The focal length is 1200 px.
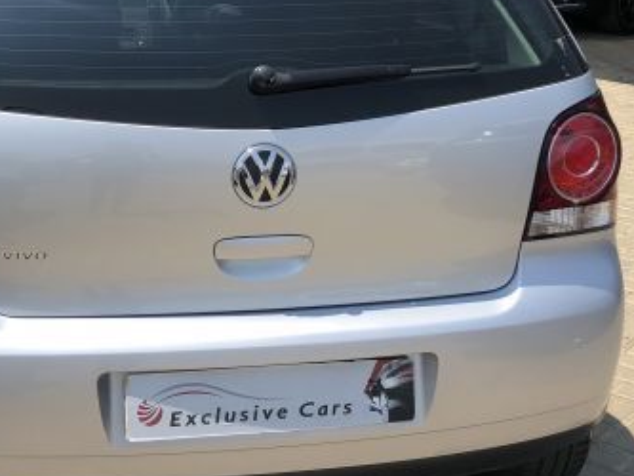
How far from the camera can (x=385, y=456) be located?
261 cm

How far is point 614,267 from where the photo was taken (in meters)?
2.85

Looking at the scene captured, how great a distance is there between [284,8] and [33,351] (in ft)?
2.99

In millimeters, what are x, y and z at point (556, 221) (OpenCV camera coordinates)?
(533, -39, 2747)

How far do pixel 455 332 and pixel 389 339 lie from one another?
15cm

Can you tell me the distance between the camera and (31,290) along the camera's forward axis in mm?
2425

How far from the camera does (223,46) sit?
2544 millimetres

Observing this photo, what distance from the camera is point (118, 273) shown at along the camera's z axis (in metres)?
2.44

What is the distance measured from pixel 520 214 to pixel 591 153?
0.78ft

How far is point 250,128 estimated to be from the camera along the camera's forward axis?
2.47 metres

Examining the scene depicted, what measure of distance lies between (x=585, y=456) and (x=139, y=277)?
1.37 meters

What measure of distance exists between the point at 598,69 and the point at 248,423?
776cm

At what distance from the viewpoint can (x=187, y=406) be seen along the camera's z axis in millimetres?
2462

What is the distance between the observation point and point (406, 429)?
259 centimetres

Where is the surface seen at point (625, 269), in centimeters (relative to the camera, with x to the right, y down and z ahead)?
(129, 13, 520)

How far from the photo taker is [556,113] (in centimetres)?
273

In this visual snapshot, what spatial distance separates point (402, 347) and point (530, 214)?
0.43m

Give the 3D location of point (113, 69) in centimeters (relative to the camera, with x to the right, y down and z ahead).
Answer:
(-43, -35, 248)
